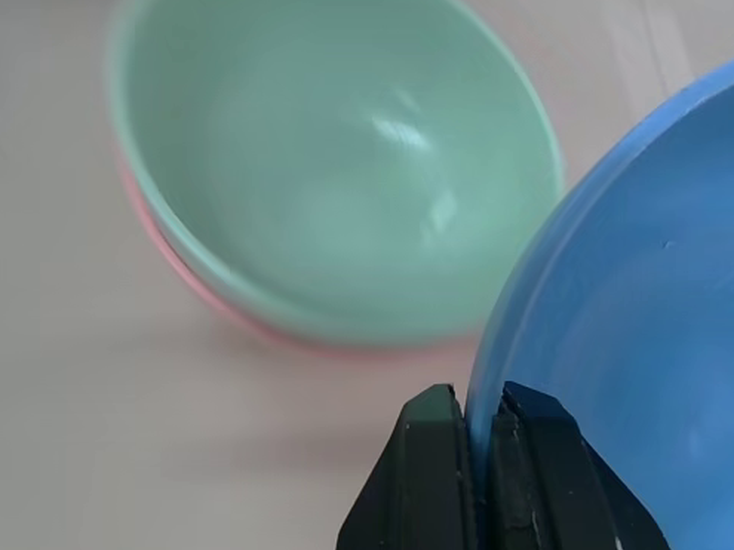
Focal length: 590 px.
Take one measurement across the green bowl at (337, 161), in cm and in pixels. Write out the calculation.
Real size: about 14.3 cm
Opposite edges: (126, 161), (559, 161)
Size in the image = 559 - 126 = 433 px
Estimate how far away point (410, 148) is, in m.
0.225
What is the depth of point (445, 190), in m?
0.224
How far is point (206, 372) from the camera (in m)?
0.210
